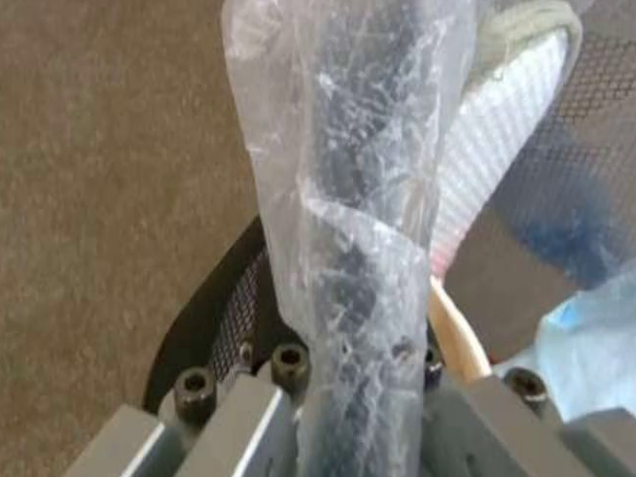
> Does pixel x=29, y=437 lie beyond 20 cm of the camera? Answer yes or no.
Yes
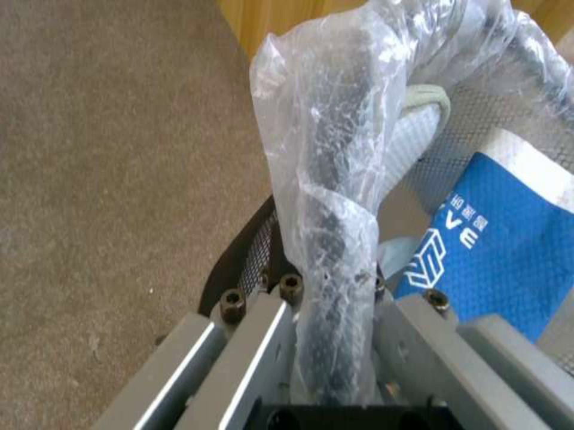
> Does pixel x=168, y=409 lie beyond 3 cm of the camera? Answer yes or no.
Yes
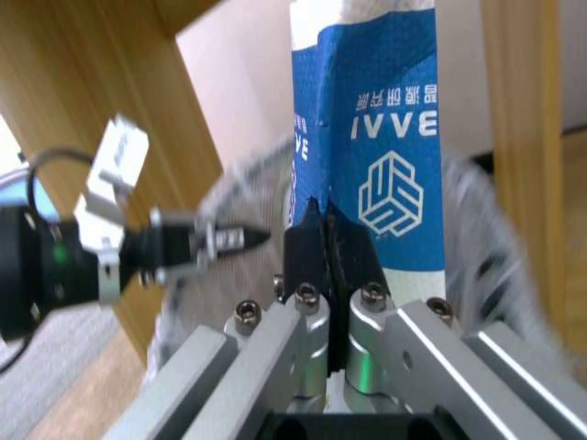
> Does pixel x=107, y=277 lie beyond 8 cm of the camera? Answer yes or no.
Yes
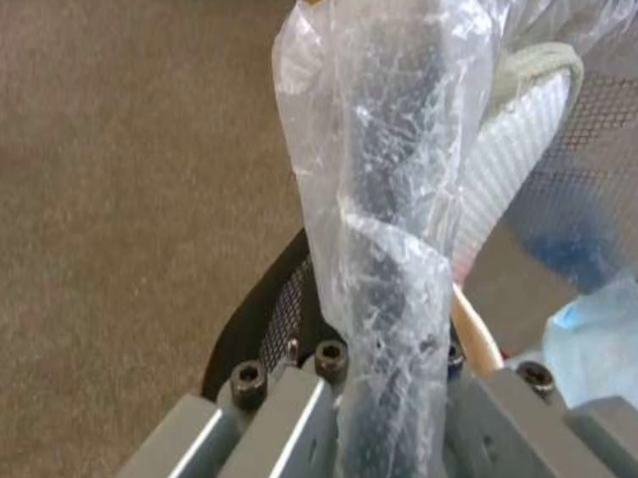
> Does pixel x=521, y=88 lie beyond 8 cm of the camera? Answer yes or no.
Yes
